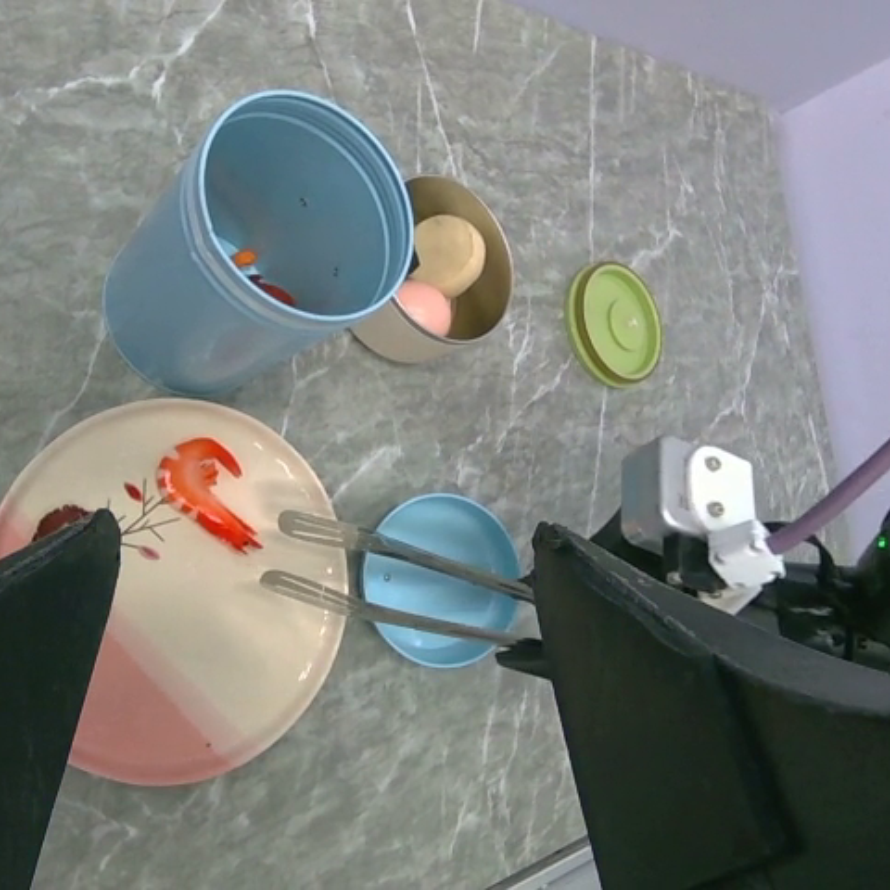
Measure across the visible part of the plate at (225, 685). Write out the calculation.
Real size: about 21.0 cm
Edges: (101, 412), (255, 755)
Size in pixels = sqrt((255 - 101)^2 + (755 - 412)^2) = 376 px
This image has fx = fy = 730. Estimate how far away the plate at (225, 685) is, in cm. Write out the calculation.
Distance from the camera = focal length * real size / size in pixels = 730 * 21.0 / 376 = 40.8 cm
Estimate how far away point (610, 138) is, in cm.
69.9
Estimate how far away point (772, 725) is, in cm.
6.5
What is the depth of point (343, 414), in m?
0.491
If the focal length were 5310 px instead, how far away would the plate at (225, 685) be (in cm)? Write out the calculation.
Distance from the camera = focal length * real size / size in pixels = 5310 * 21.0 / 376 = 296.6 cm
